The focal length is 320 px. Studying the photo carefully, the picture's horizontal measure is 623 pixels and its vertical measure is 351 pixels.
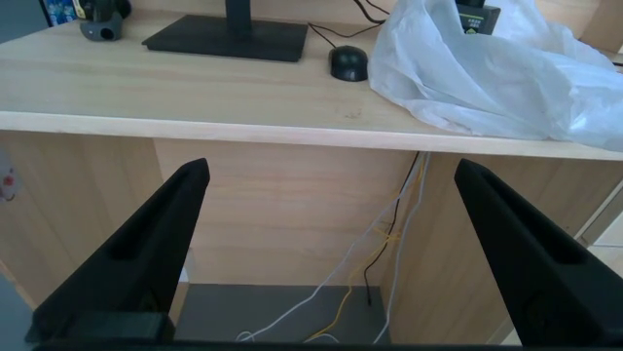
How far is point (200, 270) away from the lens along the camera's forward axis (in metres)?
1.07

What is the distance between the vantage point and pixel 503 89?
267 mm

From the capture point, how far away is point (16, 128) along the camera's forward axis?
0.30m

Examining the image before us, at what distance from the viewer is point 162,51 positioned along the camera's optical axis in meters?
0.42

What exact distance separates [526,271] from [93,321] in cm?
10.5

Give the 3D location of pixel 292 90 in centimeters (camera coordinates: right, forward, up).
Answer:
(-1.1, 35.7, 10.6)

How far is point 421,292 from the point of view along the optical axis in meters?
0.82

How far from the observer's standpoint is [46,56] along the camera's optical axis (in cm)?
39.0

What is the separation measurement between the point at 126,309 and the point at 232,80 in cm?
33.4

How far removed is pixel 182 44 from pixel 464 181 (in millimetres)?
425

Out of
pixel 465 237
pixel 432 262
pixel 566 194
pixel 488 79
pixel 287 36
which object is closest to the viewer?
pixel 488 79

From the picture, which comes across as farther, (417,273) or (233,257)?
(233,257)

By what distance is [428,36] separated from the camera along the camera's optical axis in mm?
300

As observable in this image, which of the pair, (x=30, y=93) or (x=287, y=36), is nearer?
(x=30, y=93)

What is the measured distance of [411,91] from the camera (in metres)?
0.32

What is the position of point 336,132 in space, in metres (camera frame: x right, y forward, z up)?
(0.032, 0.297, 0.048)

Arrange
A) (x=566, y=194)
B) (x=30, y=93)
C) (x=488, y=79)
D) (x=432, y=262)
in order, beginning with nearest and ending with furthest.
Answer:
1. (x=488, y=79)
2. (x=30, y=93)
3. (x=566, y=194)
4. (x=432, y=262)

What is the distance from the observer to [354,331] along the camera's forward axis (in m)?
1.01

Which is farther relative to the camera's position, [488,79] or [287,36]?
[287,36]

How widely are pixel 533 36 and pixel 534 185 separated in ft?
0.69

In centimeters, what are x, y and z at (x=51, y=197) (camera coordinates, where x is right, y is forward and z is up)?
(-36.8, 46.7, -2.0)

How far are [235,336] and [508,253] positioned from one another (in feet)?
3.42

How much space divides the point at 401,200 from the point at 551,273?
0.82 metres
